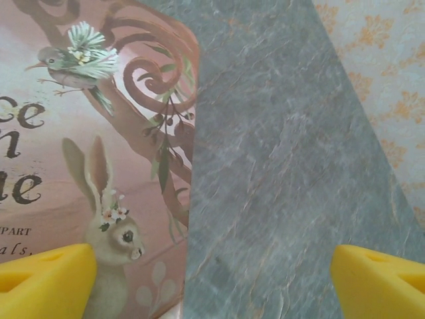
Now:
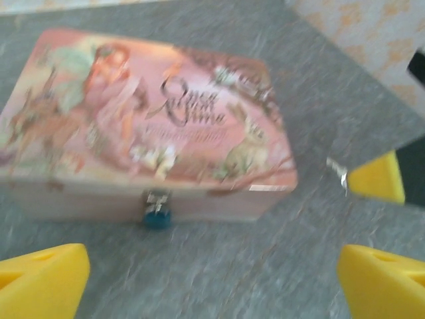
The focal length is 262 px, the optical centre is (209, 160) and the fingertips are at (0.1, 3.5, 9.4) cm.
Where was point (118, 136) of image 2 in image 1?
out of view
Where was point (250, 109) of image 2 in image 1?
[123, 162]
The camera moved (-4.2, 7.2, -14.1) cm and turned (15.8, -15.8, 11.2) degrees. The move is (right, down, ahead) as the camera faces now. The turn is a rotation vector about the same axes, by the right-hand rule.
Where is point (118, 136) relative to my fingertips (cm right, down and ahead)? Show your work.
Match in image 1: out of view, so can't triangulate
Depth ≈ 21.3 cm
Right of the camera = (x - centre x) * depth / focal length = (118 - 209) * 21.3 / 262 = -7.4 cm
Down from the camera = (y - centre y) * depth / focal length = (136 - 160) * 21.3 / 262 = -2.0 cm
Offset = (right, down, depth) - fingertips = (-7.4, -2.0, 21.3) - (0.1, 3.5, 9.4) = (-7.5, -5.5, 11.9) cm
Would the fingertips close on that exact spot? no
